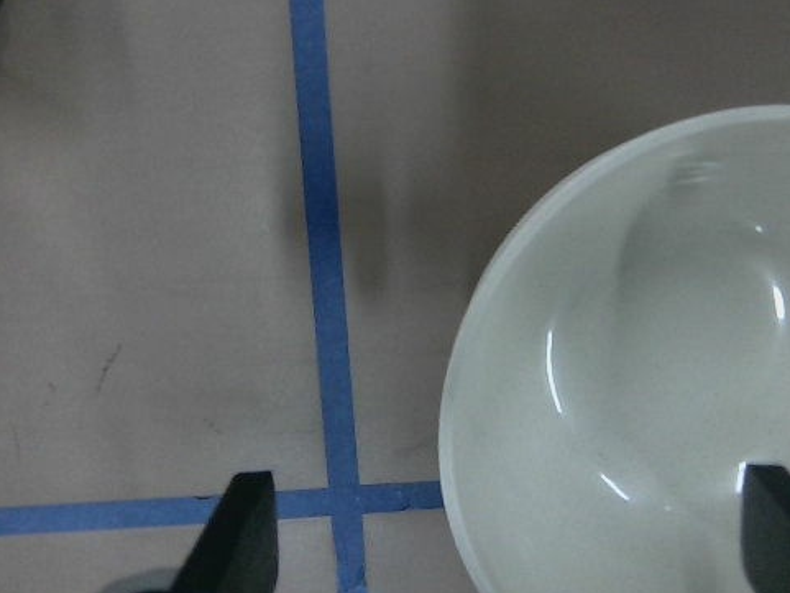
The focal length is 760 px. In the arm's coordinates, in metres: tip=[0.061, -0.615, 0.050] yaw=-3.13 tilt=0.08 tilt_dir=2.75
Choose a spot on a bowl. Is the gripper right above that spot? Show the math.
Bowl: pixel (733, 294)
Going straight down, the gripper lands at: (470, 368)
Error right in the image ≈ 0.079 m
Error up in the image ≈ 0.020 m
Image right, in the arm's axes = (cos(yaw), sin(yaw)) = (cos(-3.13), sin(-3.13)) = (-1.000, -0.012)
Image up, in the arm's axes = (-sin(yaw), cos(yaw)) = (0.012, -1.000)
Move = error right × image right + error up × image up = 0.079 × (-1.000, -0.012) + 0.020 × (0.012, -1.000) = (-0.079, -0.021) m
New position = tip + move = (0.061, -0.615) + (-0.079, -0.021) = (-0.018, -0.636) m
Distance to move = √((-0.079)² + (-0.021)²) = 0.082 m
Lined up (within 0.02 m)? 0.082 ≥ 0.02, so no
